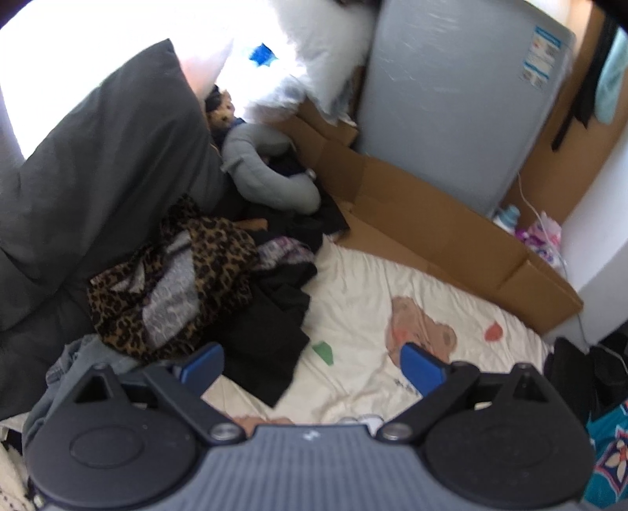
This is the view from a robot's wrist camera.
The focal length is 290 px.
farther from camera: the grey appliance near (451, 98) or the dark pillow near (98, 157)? The grey appliance.
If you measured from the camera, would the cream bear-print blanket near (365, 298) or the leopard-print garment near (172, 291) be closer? The leopard-print garment.
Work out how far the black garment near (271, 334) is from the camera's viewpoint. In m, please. 0.535 m.
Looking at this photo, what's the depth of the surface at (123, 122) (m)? 0.392 m.
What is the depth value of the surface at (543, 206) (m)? 0.740 m.
